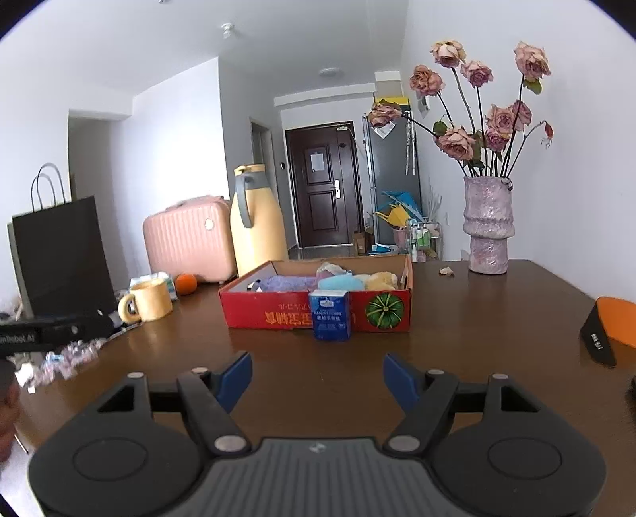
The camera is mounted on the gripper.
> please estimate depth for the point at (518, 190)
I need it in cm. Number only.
78.0
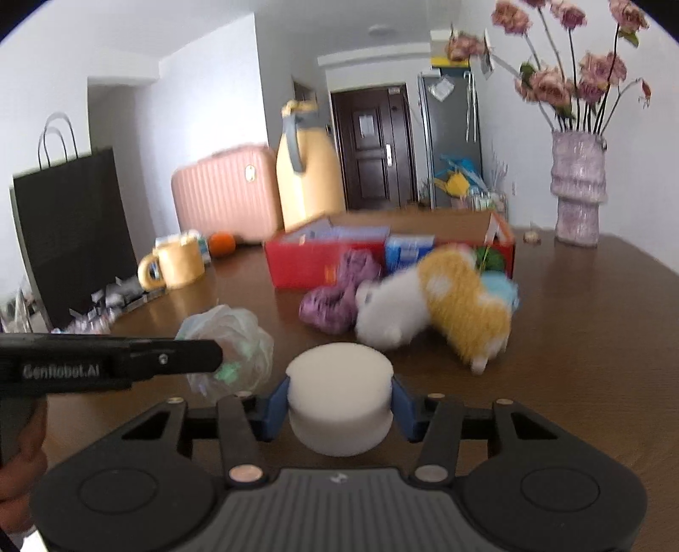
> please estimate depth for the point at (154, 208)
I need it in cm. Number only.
329.5
